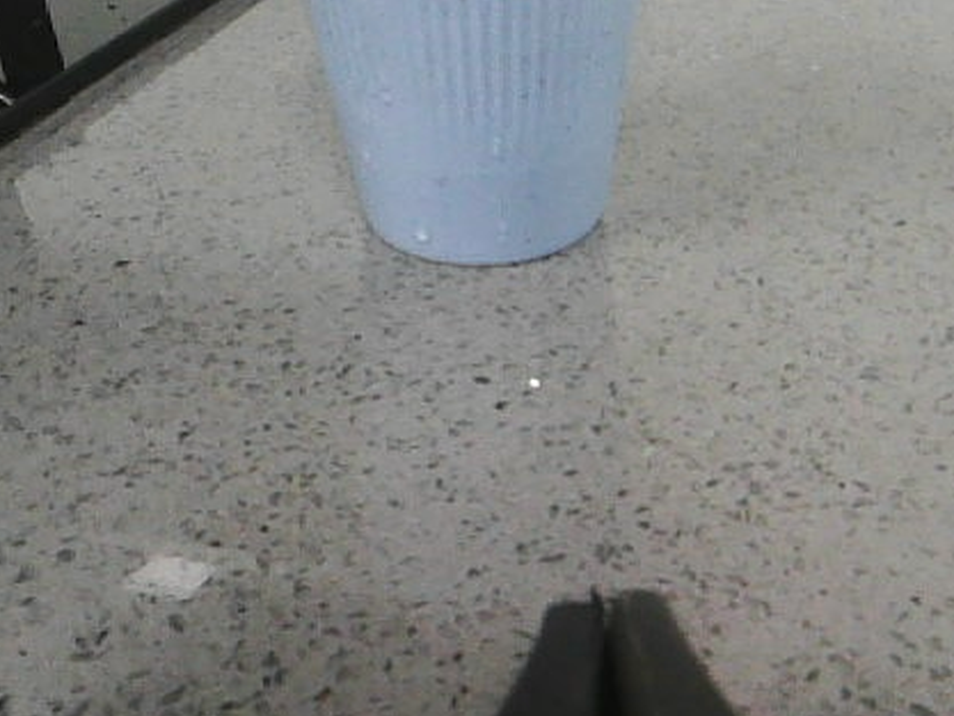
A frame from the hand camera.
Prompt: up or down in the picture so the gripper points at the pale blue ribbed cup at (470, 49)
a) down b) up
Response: b

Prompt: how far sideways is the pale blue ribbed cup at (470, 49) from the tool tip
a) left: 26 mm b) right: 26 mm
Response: a

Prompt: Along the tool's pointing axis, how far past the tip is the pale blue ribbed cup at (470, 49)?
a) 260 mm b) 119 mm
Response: b

